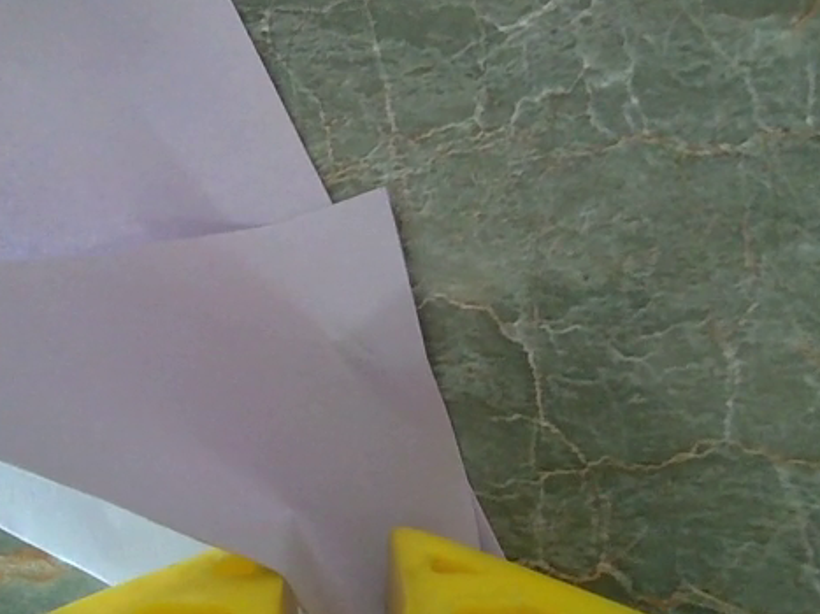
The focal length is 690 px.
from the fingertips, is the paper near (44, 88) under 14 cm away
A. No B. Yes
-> B. Yes
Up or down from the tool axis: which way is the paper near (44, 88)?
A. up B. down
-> A. up
